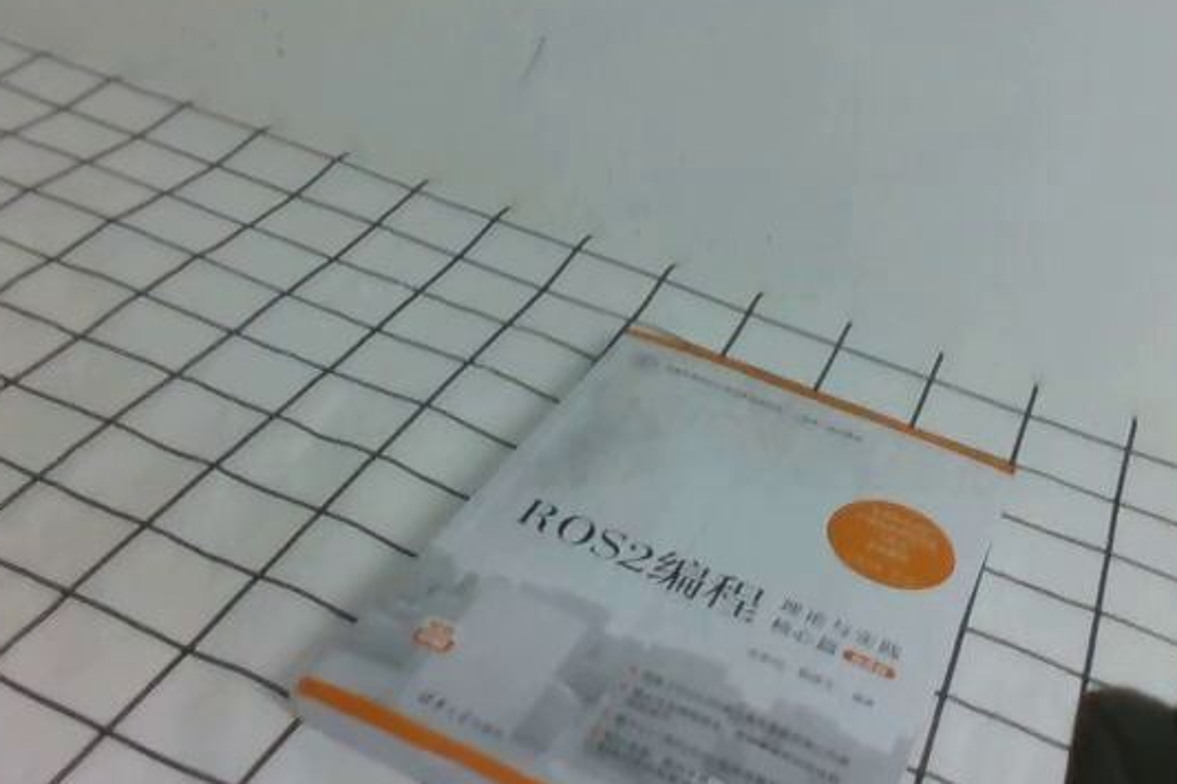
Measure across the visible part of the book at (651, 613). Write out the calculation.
True size ≈ 18.8 cm
Opposite edges: (443, 532), (926, 721)
Size in pixels = sqrt((926 - 443)^2 + (721 - 532)^2) = 519 px
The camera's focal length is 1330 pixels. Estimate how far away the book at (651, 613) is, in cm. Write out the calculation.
Depth = focal length * true size / size in pixels = 1330 * 18.8 / 519 = 48.2 cm
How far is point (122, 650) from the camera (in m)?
0.453
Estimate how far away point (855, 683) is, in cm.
47.3
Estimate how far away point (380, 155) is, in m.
0.741
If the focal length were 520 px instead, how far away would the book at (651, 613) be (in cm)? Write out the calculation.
Depth = focal length * true size / size in pixels = 520 * 18.8 / 519 = 18.8 cm
